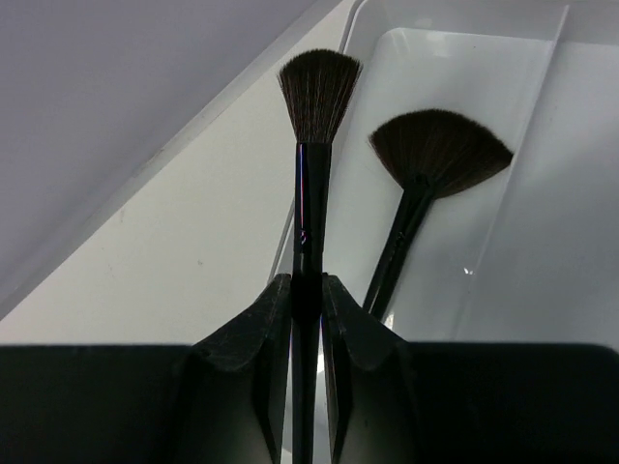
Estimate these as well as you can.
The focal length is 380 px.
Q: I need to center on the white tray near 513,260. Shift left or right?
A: right
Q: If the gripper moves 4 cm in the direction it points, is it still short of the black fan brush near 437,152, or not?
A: Yes.
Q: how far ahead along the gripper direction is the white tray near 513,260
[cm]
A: 4.0
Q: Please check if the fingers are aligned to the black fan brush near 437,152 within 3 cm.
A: No.
